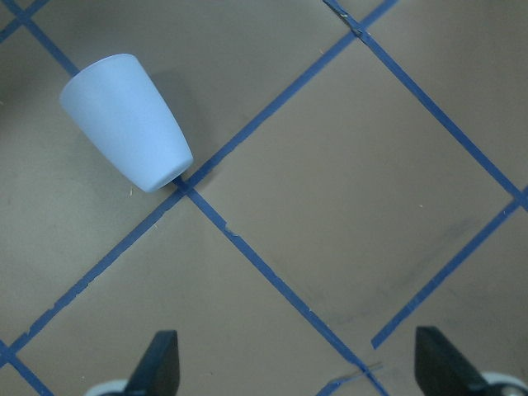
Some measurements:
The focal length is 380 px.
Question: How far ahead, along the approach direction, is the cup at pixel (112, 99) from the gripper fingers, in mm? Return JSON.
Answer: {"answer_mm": 168}

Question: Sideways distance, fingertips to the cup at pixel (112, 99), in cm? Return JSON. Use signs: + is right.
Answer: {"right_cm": -14}

